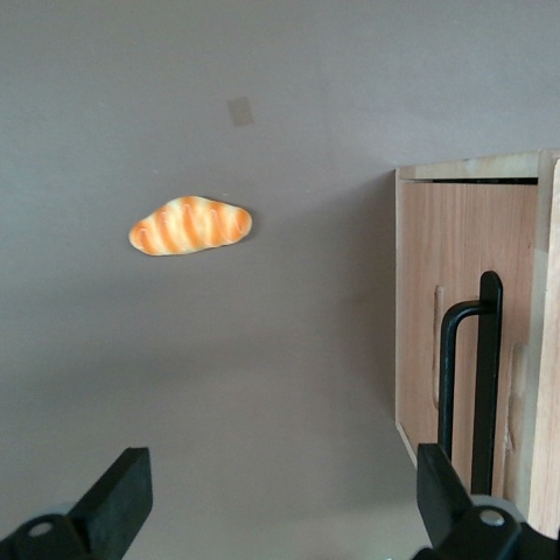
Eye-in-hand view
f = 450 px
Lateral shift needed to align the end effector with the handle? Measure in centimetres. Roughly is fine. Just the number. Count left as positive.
-13

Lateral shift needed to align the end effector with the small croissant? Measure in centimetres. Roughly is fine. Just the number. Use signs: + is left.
12

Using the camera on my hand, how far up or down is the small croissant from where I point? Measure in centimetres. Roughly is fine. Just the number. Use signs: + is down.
-6

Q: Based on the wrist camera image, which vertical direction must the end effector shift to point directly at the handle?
up

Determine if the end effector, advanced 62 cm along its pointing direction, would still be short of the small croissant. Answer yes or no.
no

